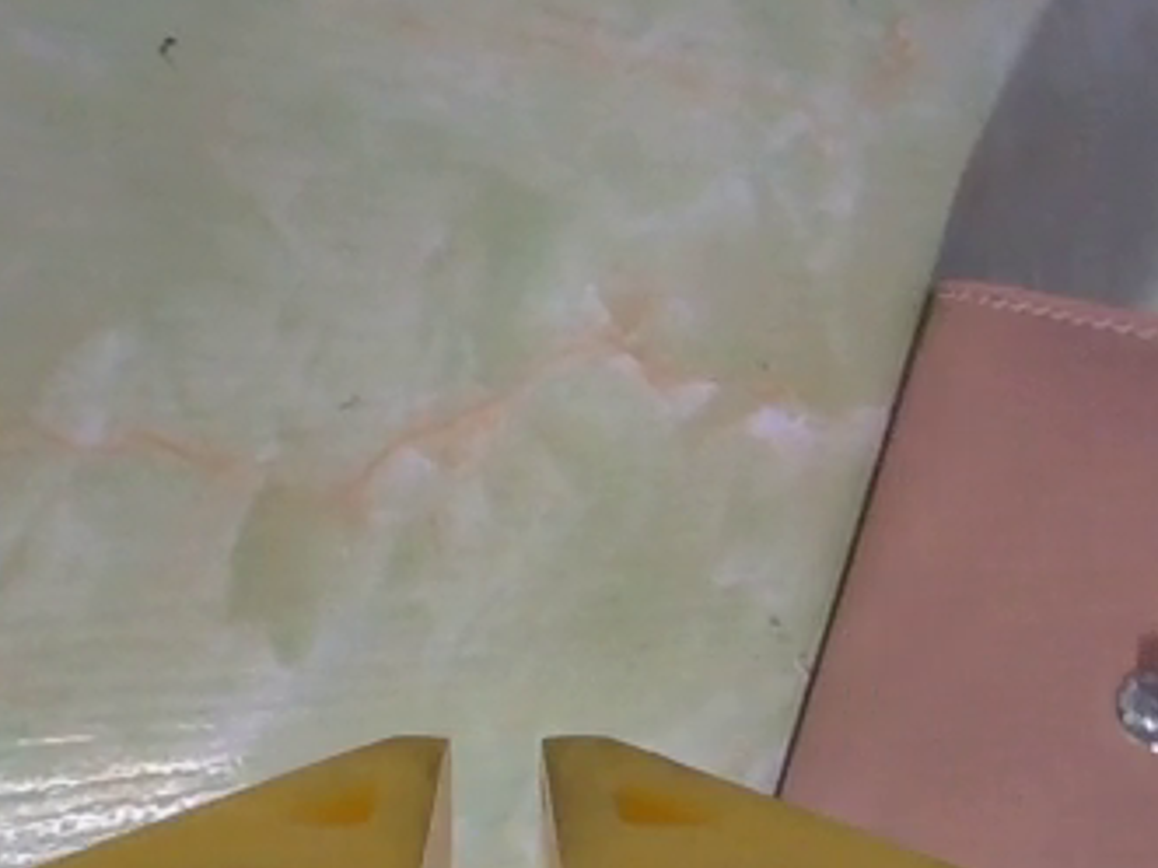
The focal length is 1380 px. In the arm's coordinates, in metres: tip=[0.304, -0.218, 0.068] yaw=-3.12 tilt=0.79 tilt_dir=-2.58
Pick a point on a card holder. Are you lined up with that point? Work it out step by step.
Card holder: at (1128, 673)
Going straight down, the gripper lands at: (135, 529)
Error right in the picture ≈ 0.115 m
Error up in the picture ≈ -0.030 m
Picture right, in the arm's axes = (cos(yaw), sin(yaw)) = (cos(-3.12), sin(-3.12)) = (-1.000, -0.022)
Picture up, in the arm's axes = (-sin(yaw), cos(yaw)) = (0.022, -1.000)
Move = error right × picture right + error up × picture up = 0.115 × (-1.000, -0.022) + (-0.030) × (0.022, -1.000) = (-0.116, 0.027) m
New position = tip + move = (0.304, -0.218) + (-0.116, 0.027) = (0.188, -0.191) m
Length of the move = √((-0.116)² + 0.027²) = 0.119 m
Lined up (within 0.02 m)? 0.119 ≥ 0.02, so no
